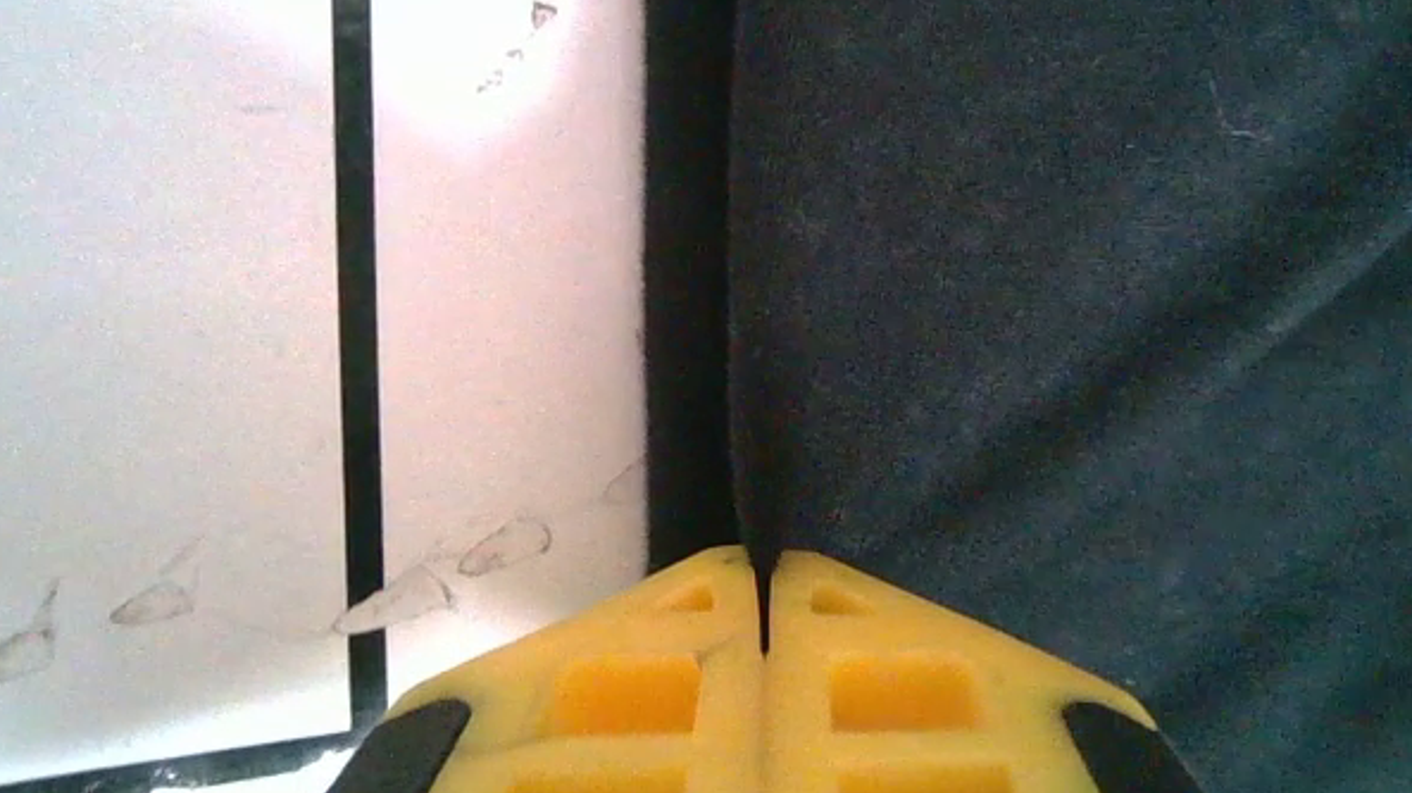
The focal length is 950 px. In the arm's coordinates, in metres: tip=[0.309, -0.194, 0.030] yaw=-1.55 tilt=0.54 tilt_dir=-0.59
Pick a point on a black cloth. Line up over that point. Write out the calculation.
Black cloth: at (1117, 20)
Going straight down, the gripper lands at: (695, 535)
Offset right in the image ≈ 0.054 m
Offset up in the image ≈ 0.065 m
Image right, in the arm's axes = (cos(yaw), sin(yaw)) = (cos(-1.55), sin(-1.55)) = (0.021, -1.000)
Image up, in the arm's axes = (-sin(yaw), cos(yaw)) = (1.000, 0.021)
Move = offset right × image right + offset up × image up = 0.054 × (0.021, -1.000) + 0.065 × (1.000, 0.021) = (0.066, -0.053) m
New position = tip + move = (0.309, -0.194) + (0.066, -0.053) = (0.375, -0.247) m
Distance to move = √(0.066² + (-0.053)²) = 0.085 m
Lined up before moving (within 0.02 m)? 0.085 ≥ 0.02, so no
